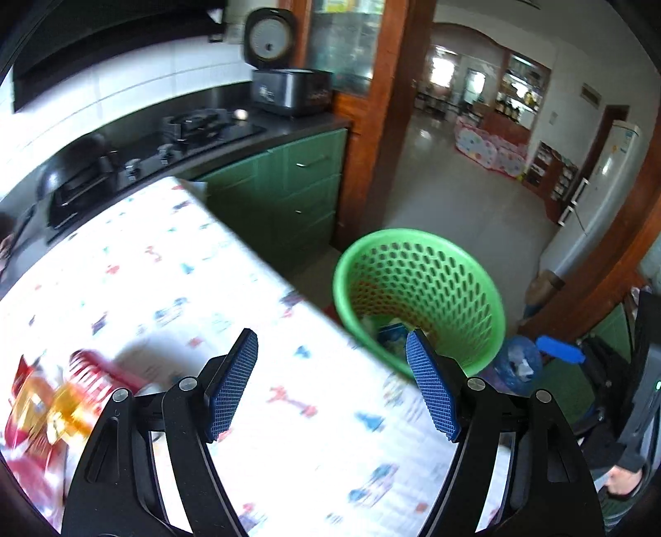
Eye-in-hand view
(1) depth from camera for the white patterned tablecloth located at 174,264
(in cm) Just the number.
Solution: 30.5
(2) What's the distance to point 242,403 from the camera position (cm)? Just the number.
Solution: 20.6
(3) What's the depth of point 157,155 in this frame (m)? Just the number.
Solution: 0.576
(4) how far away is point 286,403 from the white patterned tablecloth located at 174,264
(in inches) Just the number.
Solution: 9.4
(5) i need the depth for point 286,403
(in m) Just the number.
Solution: 0.213
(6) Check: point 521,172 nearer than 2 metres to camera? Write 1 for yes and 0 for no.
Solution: 0
